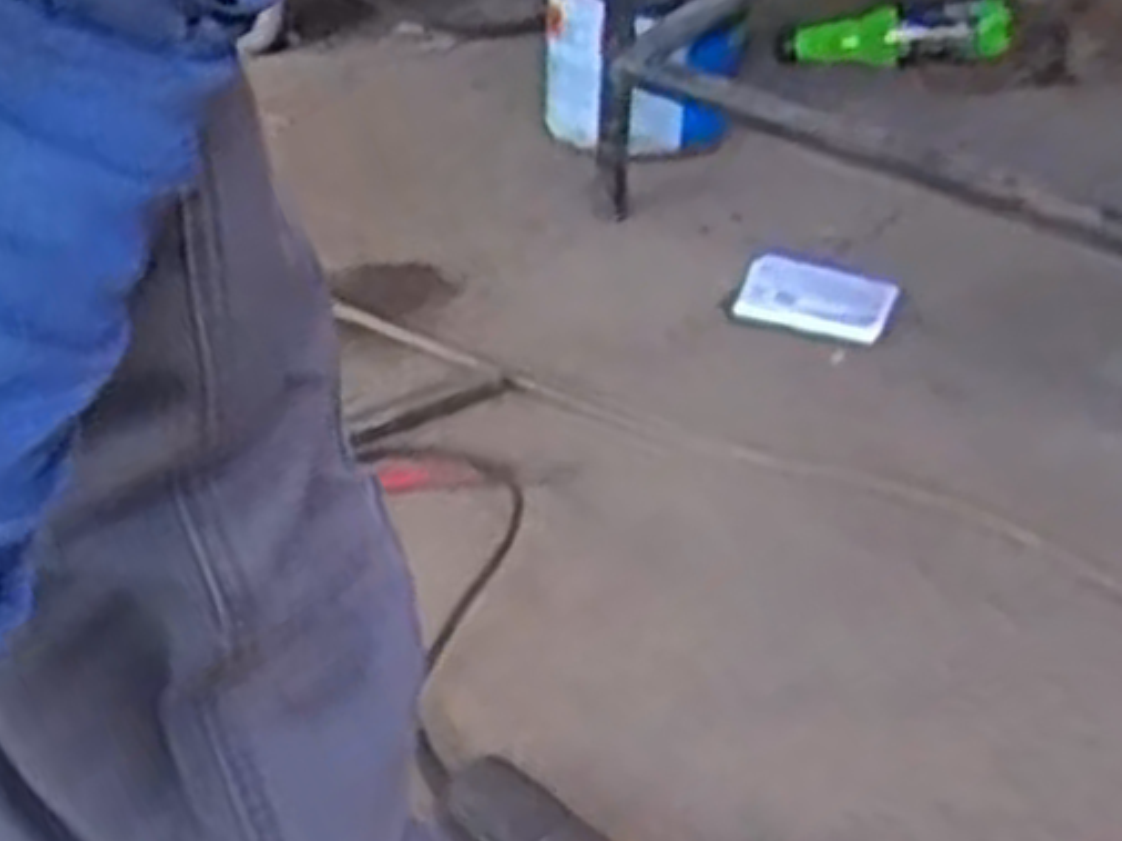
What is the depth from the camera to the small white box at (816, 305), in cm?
128.3
